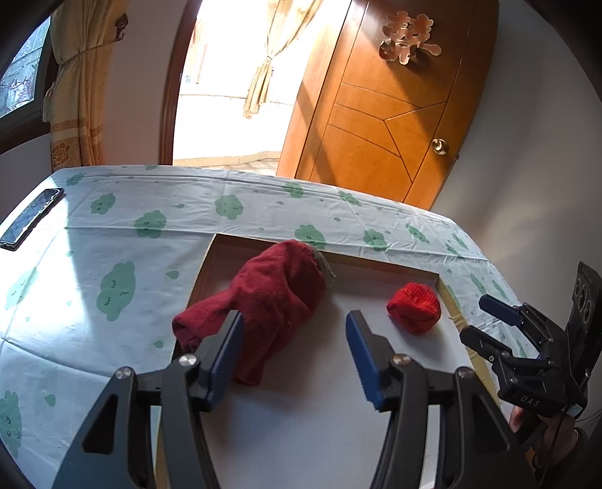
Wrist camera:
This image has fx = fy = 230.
Question: Next: the spot at [448, 177] or the cloud-print tablecloth @ [112, 233], which is closer to the camera?
Answer: cloud-print tablecloth @ [112, 233]

Question: Is the spot at [249, 246] further away from the camera than the spot at [271, 377]? Return a boolean.
Answer: true

Question: Is the white drawer @ [376, 269] more distant from the camera than 20 inches? Return a boolean.
Answer: false

Question: What's the additional depth of the spot at [251, 75] compared with the spot at [389, 155] (inches)? Leave out the unit.
Answer: 44.5

Question: What is the Euclidean distance between the cloud-print tablecloth @ [112, 233] and the white drawer @ [376, 269] (inches)? Leave out the unit.
Answer: 12.7

Question: Give the 3D distance separating the spot at [249, 246] and the spot at [251, 75]. Use inches. Leave out the unit.
Answer: 106.8

